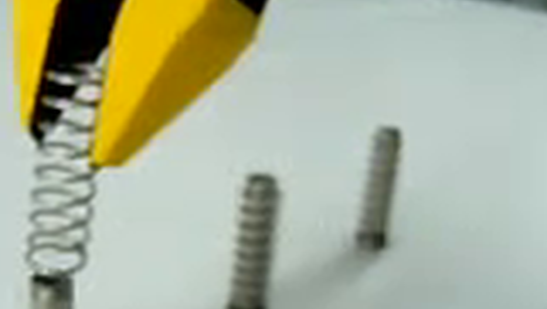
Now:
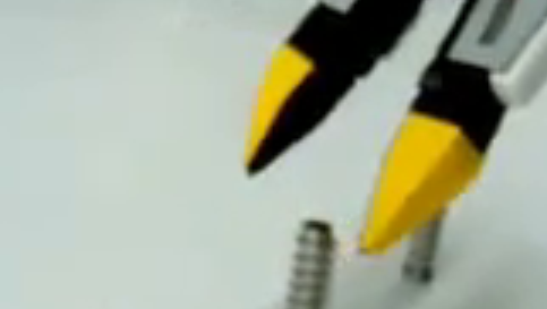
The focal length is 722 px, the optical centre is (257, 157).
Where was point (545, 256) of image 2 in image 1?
[503, 227]
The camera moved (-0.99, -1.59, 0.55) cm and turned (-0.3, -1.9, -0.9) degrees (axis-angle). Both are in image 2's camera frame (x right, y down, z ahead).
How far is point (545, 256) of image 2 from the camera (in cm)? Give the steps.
Match in image 1: (503, 227)
Lens distortion: too large to triangulate
Depth by eye ≈ 37.5 cm
